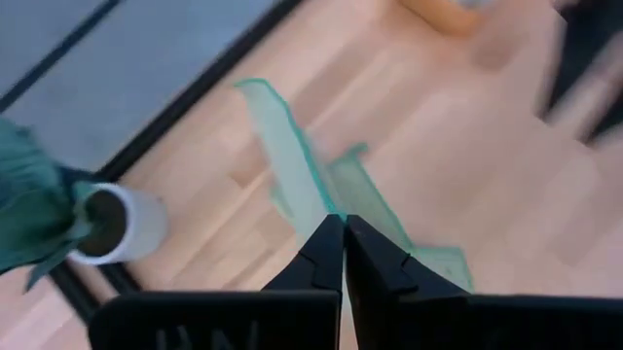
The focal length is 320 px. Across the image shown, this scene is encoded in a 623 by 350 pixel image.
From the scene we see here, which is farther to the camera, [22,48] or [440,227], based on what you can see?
[22,48]

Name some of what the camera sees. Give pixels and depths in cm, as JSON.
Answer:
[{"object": "small white plant pot", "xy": [122, 224], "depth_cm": 36.3}]

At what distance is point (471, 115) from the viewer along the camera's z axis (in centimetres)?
43.6

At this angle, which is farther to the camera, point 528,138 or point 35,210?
point 528,138

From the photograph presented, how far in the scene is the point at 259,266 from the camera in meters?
0.41

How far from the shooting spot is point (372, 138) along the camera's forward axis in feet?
1.44

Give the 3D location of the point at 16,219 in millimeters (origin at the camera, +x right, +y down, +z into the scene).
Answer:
(-242, 33, 253)

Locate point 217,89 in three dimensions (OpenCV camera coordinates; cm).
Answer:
(-14.4, -13.2, 46.9)

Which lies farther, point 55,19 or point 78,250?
point 55,19

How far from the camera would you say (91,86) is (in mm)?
1476

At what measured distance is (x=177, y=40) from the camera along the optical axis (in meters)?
1.49

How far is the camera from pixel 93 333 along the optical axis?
0.04 metres

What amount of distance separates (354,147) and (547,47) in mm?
315

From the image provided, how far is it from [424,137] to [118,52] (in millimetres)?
1624

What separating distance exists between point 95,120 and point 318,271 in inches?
68.14

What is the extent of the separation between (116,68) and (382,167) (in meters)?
1.56

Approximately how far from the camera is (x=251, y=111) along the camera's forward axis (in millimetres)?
459

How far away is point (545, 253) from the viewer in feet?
1.30
